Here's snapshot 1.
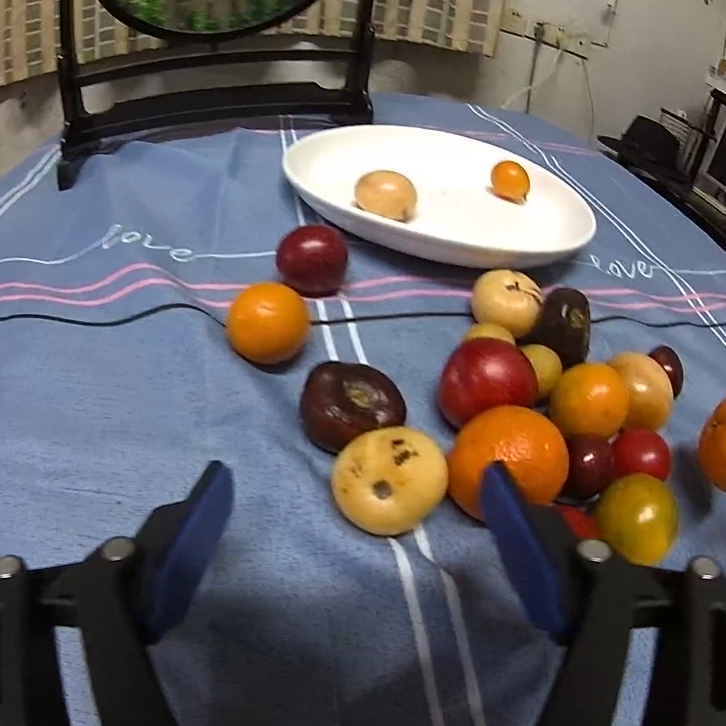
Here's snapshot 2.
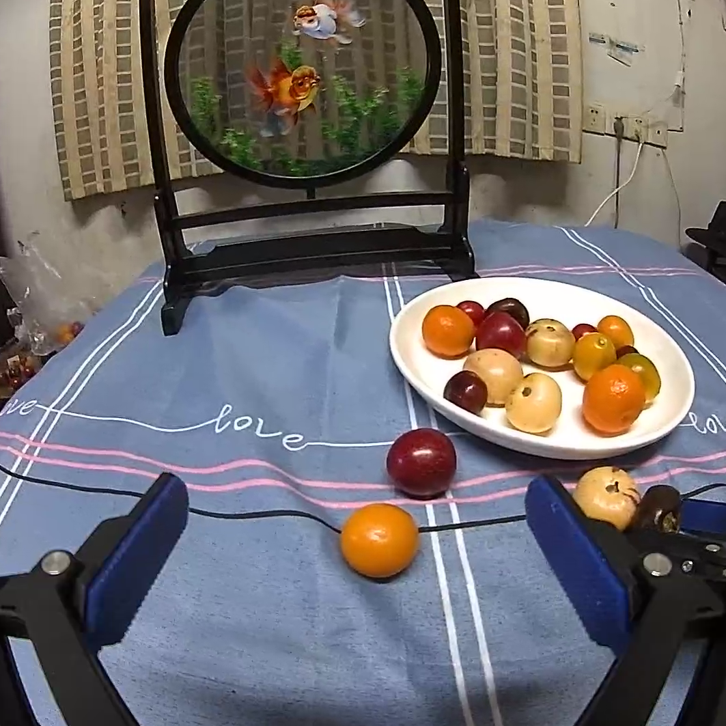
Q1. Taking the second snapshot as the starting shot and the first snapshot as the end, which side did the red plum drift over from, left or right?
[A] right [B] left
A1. [A]

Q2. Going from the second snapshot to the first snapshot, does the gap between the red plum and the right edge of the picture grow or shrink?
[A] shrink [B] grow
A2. [B]

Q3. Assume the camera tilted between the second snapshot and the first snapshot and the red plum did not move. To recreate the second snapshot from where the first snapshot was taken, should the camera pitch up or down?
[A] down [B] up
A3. [B]

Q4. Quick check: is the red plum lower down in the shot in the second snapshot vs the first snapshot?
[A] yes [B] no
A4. [A]

